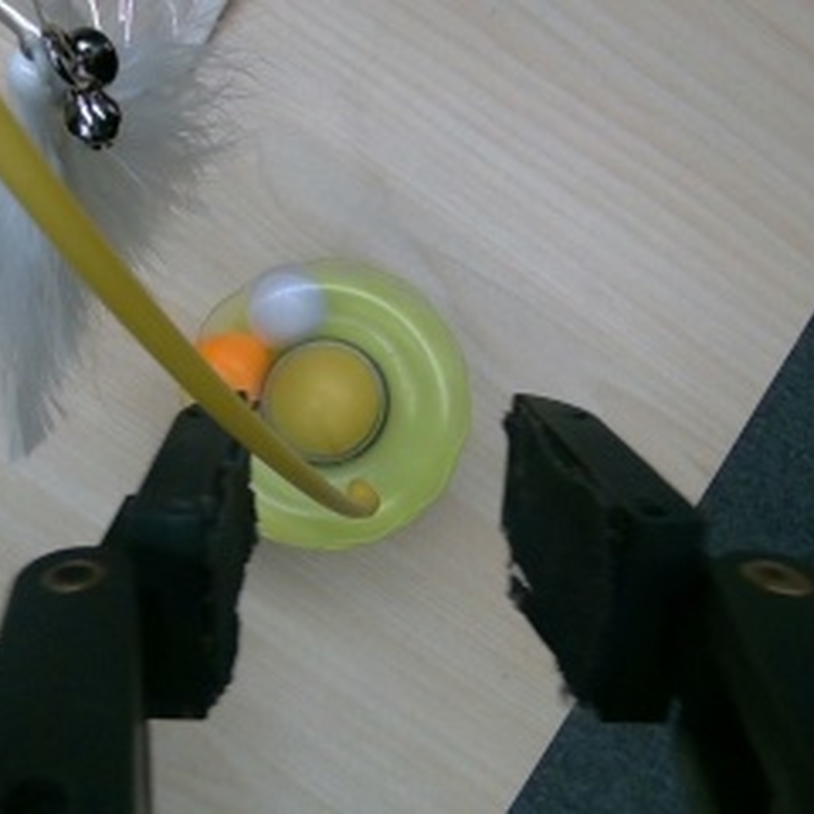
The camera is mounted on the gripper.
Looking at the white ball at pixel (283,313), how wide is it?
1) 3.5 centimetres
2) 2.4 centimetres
2) 2.4 centimetres
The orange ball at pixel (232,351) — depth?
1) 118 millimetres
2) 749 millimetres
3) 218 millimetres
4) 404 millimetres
3) 218 millimetres
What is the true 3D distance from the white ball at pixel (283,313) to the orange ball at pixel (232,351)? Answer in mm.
19 millimetres
